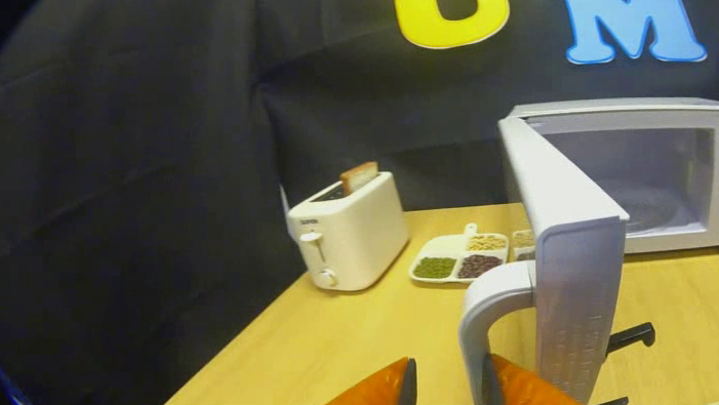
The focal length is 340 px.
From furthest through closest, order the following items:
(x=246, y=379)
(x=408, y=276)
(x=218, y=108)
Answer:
(x=218, y=108) → (x=408, y=276) → (x=246, y=379)

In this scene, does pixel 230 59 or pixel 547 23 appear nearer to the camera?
pixel 547 23

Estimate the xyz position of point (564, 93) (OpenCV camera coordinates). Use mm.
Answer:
(435, -293, 610)

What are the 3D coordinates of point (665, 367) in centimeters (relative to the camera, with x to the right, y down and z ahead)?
(26.6, 17.3, 17.1)

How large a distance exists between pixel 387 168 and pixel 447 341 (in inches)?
23.81

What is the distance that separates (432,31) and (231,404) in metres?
0.910

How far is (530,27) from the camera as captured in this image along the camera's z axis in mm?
592

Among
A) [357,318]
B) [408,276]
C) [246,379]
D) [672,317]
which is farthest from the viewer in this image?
[408,276]

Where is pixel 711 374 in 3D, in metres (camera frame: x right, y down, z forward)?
(0.298, 0.176, 0.128)

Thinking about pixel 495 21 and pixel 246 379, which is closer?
pixel 246 379

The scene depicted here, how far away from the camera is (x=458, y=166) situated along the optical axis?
0.790 m

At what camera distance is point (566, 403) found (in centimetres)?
7.5

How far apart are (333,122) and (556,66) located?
1.945ft

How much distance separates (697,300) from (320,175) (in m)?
0.945

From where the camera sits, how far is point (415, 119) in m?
0.802

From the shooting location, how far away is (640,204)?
0.416m

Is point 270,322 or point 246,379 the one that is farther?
point 270,322

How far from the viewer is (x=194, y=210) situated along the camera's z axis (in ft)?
2.515

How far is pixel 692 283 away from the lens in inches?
9.61

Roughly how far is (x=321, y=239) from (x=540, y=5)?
734 mm

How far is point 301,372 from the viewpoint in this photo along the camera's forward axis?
368 millimetres

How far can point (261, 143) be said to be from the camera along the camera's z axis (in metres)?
0.966

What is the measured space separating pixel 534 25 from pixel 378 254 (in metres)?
0.665
